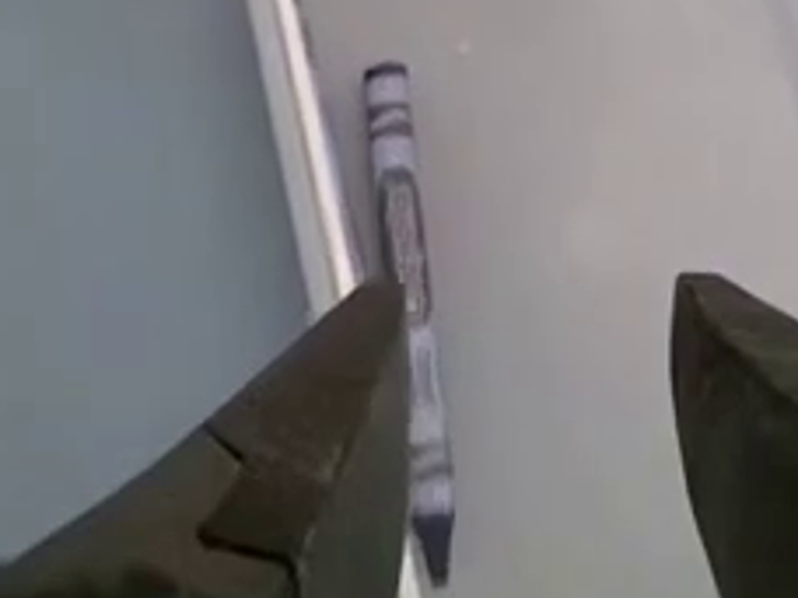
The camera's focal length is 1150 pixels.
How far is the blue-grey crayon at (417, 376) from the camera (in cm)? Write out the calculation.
Physical size ≈ 9.1 cm
Endpoints: (383, 64), (441, 582)
Size in the image = √((441 − 383)² + (582 − 64)²) = 521 px
Depth = focal length × physical size / size in the image = 1150 × 9.1 / 521 = 20.1 cm
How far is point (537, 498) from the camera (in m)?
0.202
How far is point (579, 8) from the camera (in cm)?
22.9
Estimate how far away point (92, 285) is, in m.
0.196
